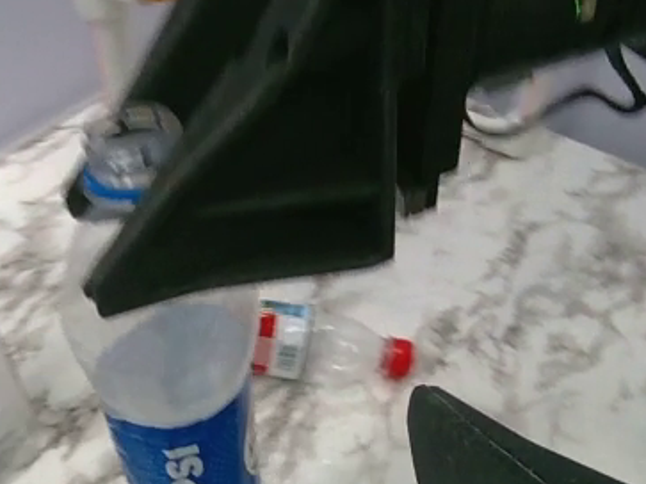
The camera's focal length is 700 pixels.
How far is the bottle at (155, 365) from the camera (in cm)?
22.3
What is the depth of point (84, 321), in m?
0.198
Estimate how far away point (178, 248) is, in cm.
18.5
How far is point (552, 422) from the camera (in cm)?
54.1
